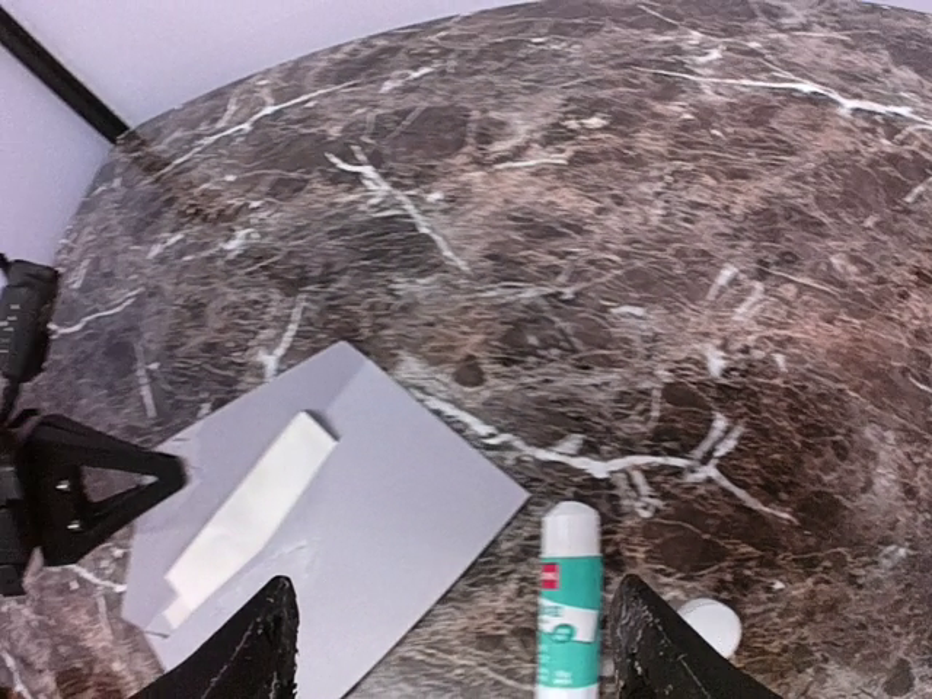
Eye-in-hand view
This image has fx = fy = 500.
left shift needed to align gripper with the pale grey-lavender envelope @ 405,503? Reply YES or NO.
YES
how far do the fingers have to go forward to get to the pale grey-lavender envelope @ 405,503
The pale grey-lavender envelope @ 405,503 lies ahead of the gripper tips, along the gripper axis, by 10.7 centimetres.
Distance from the jaw tips to the green-and-white glue stick @ 571,552 along the approach axis?
Moving straight along its axis, the tool tip reaches the level of the green-and-white glue stick @ 571,552 after 6.0 centimetres.
